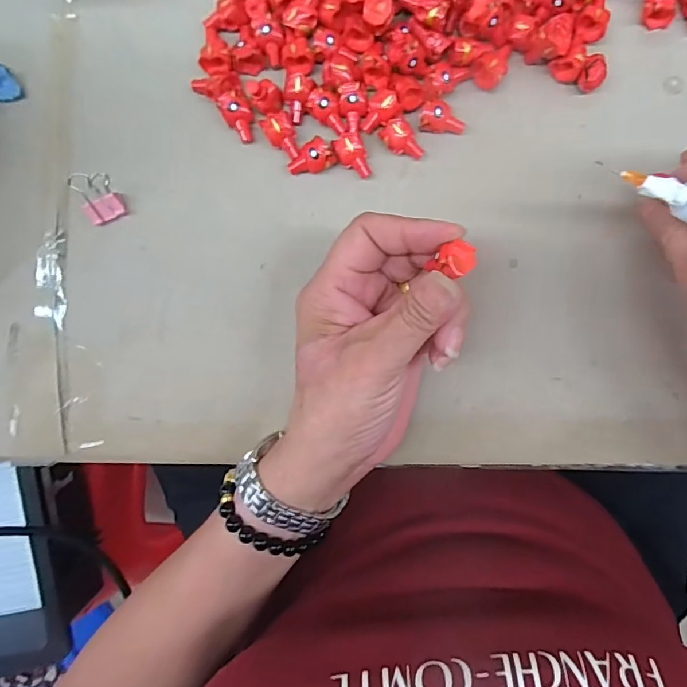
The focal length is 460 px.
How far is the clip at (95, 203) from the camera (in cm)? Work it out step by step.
Endpoints: (77, 173), (108, 224)
Actual span ≈ 3.3 cm
Span in the image = √((108 − 77)² + (224 − 173)²) = 60 px
Depth = focal length × actual span ÷ span in the image = 460 × 3.3 ÷ 60 = 25.3 cm
